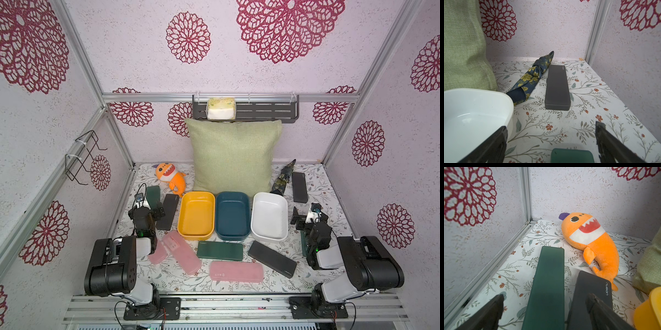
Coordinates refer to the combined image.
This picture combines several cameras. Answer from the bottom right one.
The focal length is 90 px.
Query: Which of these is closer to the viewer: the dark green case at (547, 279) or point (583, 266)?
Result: the dark green case at (547, 279)
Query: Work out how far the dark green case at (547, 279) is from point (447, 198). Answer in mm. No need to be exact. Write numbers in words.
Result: two hundred fifty-six millimetres
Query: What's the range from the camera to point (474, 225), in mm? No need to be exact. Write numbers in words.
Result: two hundred thirty-three millimetres
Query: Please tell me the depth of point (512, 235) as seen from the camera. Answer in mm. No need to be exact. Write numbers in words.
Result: three hundred eighty-nine millimetres
